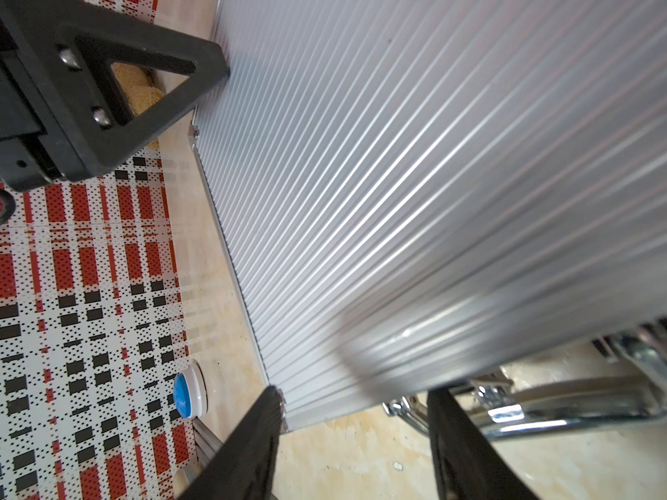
For this image, determine the depth of the chrome handle @ (597, 406). Answer in centimetres. Digits only.
9.1
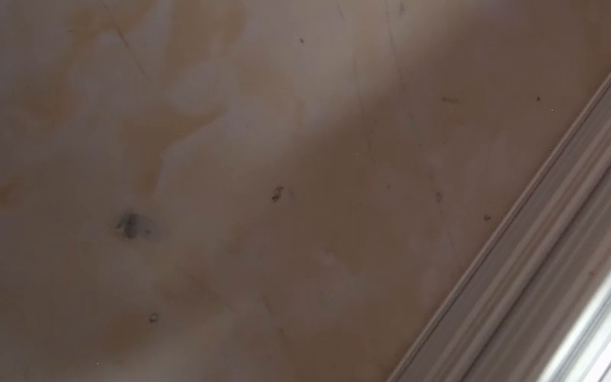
For this image, determine the depth of the point at (110, 335). Answer in centimetres. Digits only.
14.2
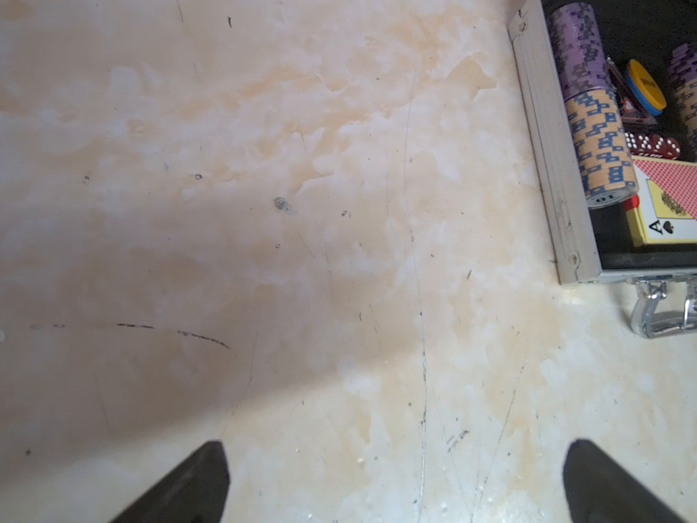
For this image, determine the depth of the metal handle @ (685, 314). Answer in centimetres. Digits only.
23.3
